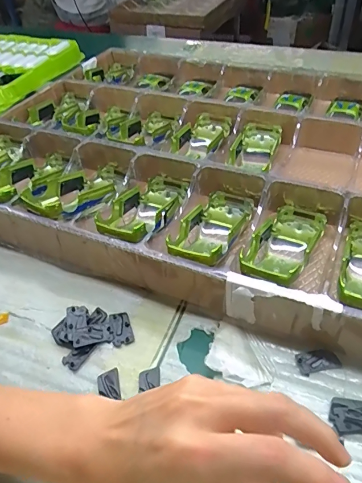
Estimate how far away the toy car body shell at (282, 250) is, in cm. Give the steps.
Edge pixels: (300, 208), (260, 278)
Real size ≈ 7.9 cm
Apparent size = √((300 − 260)² + (278 − 208)²) = 81 px
Focal length ≈ 380 px
Distance from the camera = focal length × real size ÷ apparent size = 380 × 7.9 ÷ 81 = 37.1 cm
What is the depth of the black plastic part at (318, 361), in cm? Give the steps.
Edge pixels: (296, 366), (336, 356)
Real size ≈ 3.3 cm
Apparent size = √((336 − 296)² + (366 − 356)²) = 41 px
Distance from the camera = focal length × real size ÷ apparent size = 380 × 3.3 ÷ 41 = 30.6 cm
